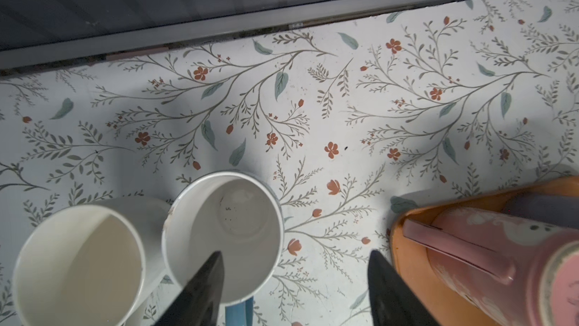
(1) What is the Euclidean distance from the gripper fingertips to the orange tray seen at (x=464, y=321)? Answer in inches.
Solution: 11.3 in
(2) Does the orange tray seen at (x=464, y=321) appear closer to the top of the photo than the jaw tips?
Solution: No
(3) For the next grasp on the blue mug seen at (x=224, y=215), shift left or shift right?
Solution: Left
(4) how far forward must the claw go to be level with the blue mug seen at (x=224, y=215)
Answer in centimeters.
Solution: 13.3 cm
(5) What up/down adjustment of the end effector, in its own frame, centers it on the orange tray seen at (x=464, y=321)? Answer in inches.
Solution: 8.1 in down
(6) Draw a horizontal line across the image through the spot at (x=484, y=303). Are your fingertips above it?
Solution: Yes
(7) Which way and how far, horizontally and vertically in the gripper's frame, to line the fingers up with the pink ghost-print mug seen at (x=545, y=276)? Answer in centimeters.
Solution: 16.4 cm to the right and 6.3 cm down
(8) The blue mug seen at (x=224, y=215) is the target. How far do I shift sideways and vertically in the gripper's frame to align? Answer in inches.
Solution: 2.9 in to the left and 4.3 in down
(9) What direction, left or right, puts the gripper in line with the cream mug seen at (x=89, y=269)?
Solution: Left
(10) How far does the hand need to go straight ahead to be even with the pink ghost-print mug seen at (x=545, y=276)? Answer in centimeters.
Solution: 3.5 cm
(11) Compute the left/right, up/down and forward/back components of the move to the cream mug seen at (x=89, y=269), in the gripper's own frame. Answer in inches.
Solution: 6.4 in to the left, 3.6 in down and 2.5 in forward
